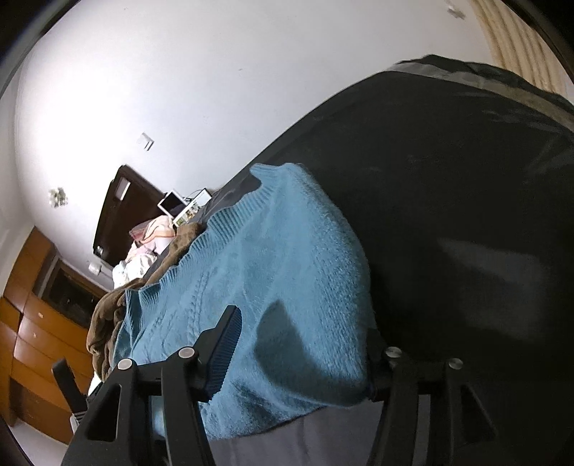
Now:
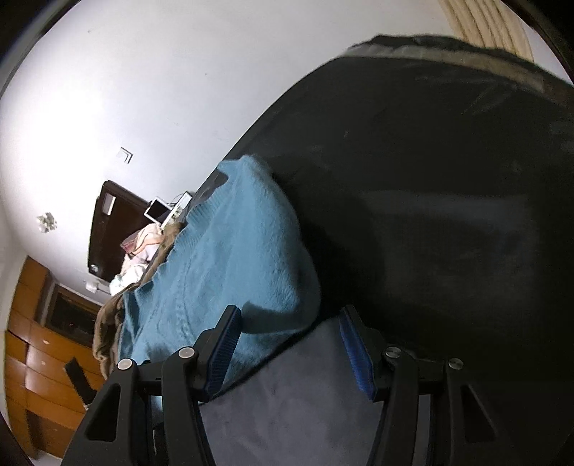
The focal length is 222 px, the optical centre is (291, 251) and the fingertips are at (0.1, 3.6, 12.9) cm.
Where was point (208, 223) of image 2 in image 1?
[234, 234]
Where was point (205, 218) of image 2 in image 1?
[230, 227]
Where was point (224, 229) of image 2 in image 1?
[259, 246]
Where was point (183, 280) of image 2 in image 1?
[199, 295]
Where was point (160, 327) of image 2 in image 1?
[166, 341]
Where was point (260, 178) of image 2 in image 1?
[313, 194]
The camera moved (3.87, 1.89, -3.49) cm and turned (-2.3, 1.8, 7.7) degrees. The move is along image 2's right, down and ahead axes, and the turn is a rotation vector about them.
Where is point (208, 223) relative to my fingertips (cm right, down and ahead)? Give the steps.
Same point in image 1: (234, 234)
Lens distortion: too large to triangulate
Depth by eye ≈ 33.2 cm
Right of the camera ≈ -13.0 cm
Down from the camera ≈ -4.4 cm
Offset = (right, down, depth) - fingertips = (-13.0, -4.4, 33.2) - (0.1, 3.6, 12.9) = (-13.1, -8.0, 20.3) cm
Between the fingers? no
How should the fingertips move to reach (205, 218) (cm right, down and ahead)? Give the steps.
Same point in image 1: (230, 227)
Lens distortion: too large to triangulate
Depth by eye ≈ 34.0 cm
Right of the camera ≈ -13.9 cm
Down from the camera ≈ -5.3 cm
Offset = (right, down, depth) - fingertips = (-13.9, -5.3, 34.0) - (0.1, 3.6, 12.9) = (-14.0, -8.9, 21.1) cm
Between the fingers? no
